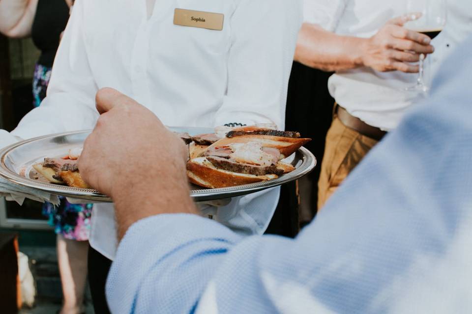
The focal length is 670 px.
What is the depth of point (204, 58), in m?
1.04
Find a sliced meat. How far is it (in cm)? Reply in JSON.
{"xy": [243, 167], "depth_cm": 81.3}
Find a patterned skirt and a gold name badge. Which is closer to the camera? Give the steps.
Patterned skirt: at (65, 211), depth: about 174.3 cm
Gold name badge: at (198, 19), depth: about 101.9 cm
Depths: 101.9 < 174.3
Closer: gold name badge
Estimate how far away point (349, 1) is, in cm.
145.3
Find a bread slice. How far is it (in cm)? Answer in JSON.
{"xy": [266, 142], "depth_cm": 88.5}
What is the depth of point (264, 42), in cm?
99.6
